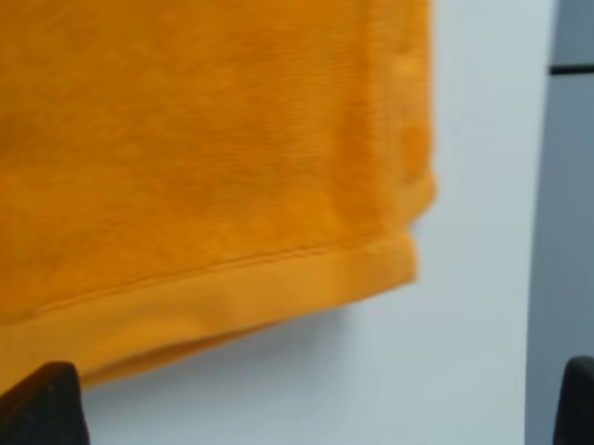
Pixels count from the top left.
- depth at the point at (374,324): 23.7 centimetres
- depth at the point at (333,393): 23.4 centimetres
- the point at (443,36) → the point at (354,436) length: 15.7 centimetres
